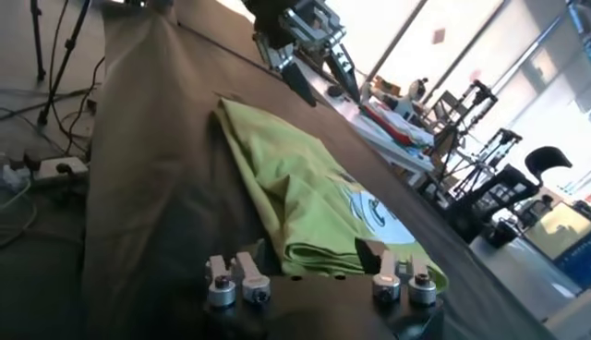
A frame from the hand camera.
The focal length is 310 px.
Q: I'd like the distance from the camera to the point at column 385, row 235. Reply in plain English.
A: The range from the camera to the point at column 385, row 235 is 1.1 ft.
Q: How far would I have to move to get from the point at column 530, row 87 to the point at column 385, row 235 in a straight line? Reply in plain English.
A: The 3D distance between the point at column 530, row 87 and the point at column 385, row 235 comes to 21.9 ft.
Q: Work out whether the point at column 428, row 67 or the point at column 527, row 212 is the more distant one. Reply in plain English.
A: Out of the point at column 428, row 67 and the point at column 527, row 212, the one further from the camera is the point at column 527, row 212.
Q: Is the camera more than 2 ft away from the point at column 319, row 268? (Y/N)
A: N
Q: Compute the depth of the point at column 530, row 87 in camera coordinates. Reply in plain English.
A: The z-distance from the camera to the point at column 530, row 87 is 17.6 ft.
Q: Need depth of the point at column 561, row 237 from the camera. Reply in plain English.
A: The camera is separated from the point at column 561, row 237 by 17.2 ft.
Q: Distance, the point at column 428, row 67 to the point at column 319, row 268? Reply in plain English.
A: The point at column 428, row 67 and the point at column 319, row 268 are 16.8 ft apart.
